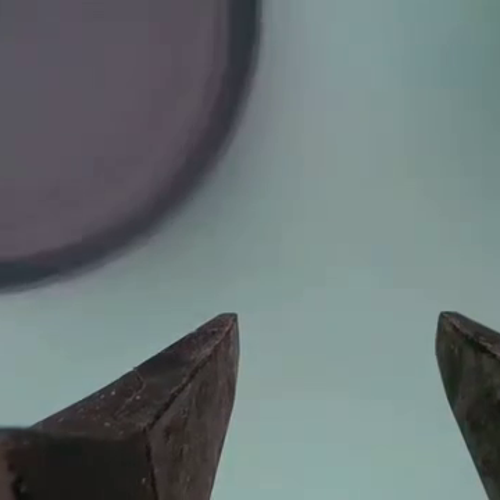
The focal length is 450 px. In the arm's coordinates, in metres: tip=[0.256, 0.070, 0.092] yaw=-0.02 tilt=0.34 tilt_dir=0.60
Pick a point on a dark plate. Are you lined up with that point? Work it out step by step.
Dark plate: pixel (49, 109)
Where the gripper would land: (269, 264)
Gap right in the image ≈ -0.084 m
Gap up in the image ≈ 0.063 m
Image right, in the arm's axes = (cos(yaw), sin(yaw)) = (cos(-0.02), sin(-0.02)) = (1.000, -0.020)
Image up, in the arm's axes = (-sin(yaw), cos(yaw)) = (0.020, 1.000)
Move = gap right × image right + gap up × image up = -0.084 × (1.000, -0.020) + 0.063 × (0.020, 1.000) = (-0.083, 0.065) m
Target = tip + move = (0.256, 0.070) + (-0.083, 0.065) = (0.173, 0.135) m
Length of the move = √((-0.083)² + 0.065²) = 0.105 m
Lined up (within 0.02 m)? 0.105 ≥ 0.02, so no
